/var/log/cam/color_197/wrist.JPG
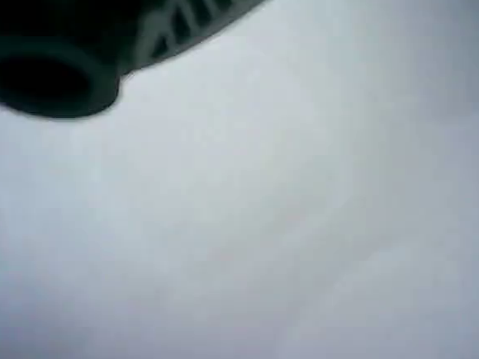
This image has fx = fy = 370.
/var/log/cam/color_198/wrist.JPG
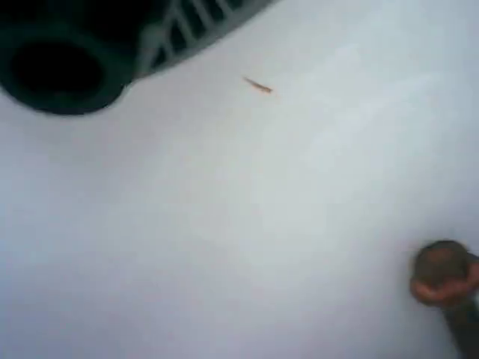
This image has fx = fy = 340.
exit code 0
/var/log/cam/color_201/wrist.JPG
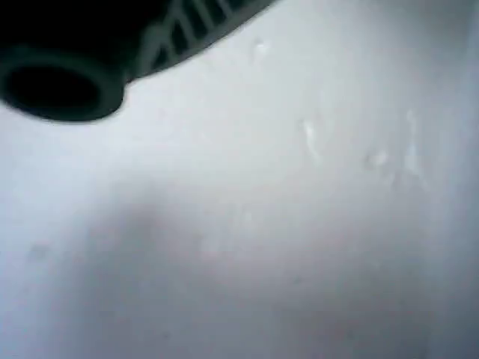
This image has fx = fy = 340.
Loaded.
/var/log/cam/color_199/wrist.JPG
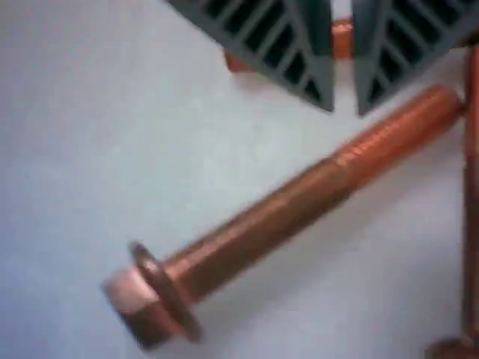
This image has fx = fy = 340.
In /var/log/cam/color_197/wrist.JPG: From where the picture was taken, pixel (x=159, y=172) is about 8.3 inches away.
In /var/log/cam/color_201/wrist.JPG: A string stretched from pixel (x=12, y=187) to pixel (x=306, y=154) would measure 6.1 inches.
